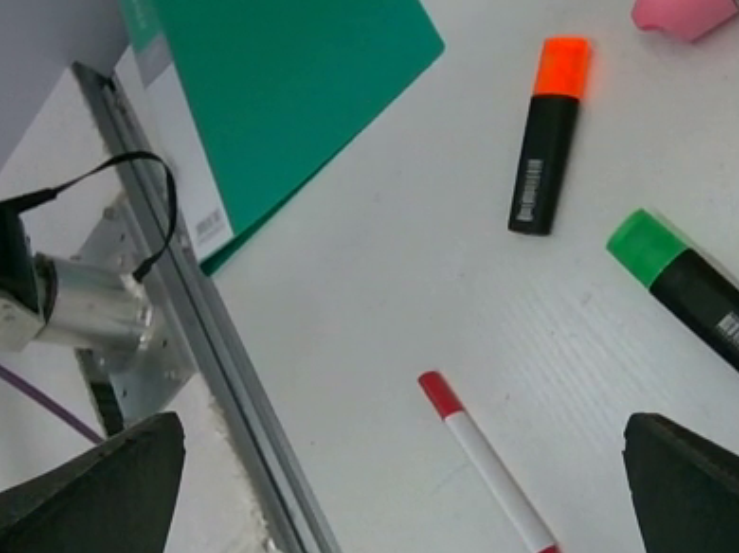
> When the metal rail at column 271, row 427 is spotted after the red pen at column 491, row 466 during a straight side-to-side glance across the photo, toward which side, right or left, is the glance moving?
Left.
> Is it false or true that the red pen at column 491, row 466 lies on the side of the metal rail at column 271, row 427 opposite the right?
False.
